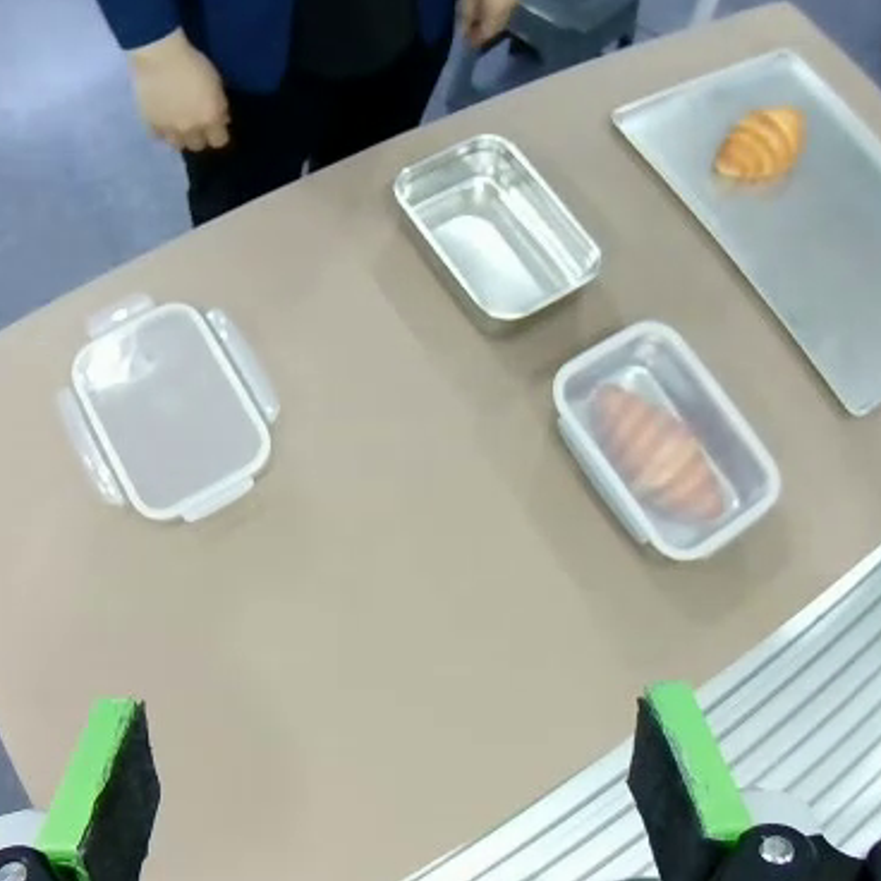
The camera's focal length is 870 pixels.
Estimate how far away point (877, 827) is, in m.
0.76
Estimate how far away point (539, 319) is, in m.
0.78
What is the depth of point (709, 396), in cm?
70.2
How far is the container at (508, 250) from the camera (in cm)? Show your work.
Actual size ≈ 18.0 cm
Opposite edges: (436, 154), (551, 304)
Apparent size = sqrt((551 - 436)^2 + (304 - 154)^2) = 189 px
Distance = focal length * actual size / apparent size = 870 * 18.0 / 189 = 82.9 cm
